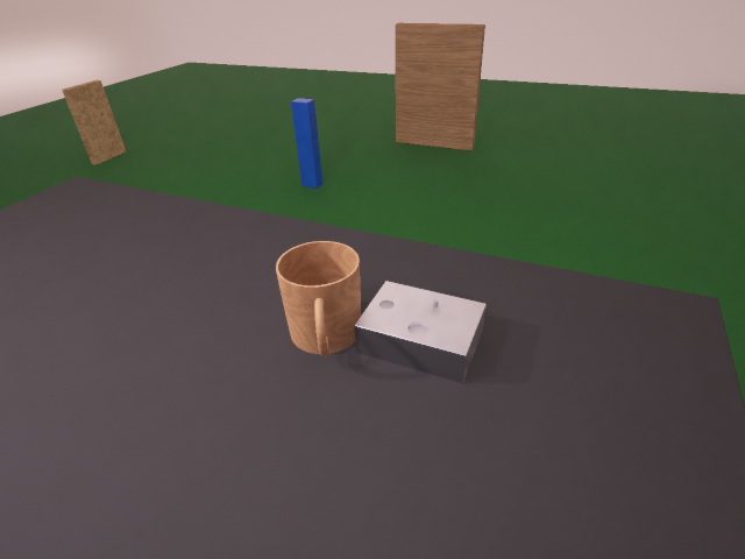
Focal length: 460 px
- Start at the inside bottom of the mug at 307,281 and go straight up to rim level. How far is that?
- 4 inches.
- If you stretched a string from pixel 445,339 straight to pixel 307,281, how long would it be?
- 8 inches.
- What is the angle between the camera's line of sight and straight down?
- 54°.
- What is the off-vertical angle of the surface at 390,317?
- 90°.
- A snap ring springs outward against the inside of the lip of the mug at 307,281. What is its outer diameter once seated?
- 4 inches.
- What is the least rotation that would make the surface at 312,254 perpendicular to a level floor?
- 1°.
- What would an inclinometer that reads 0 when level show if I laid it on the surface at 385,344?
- 90°.
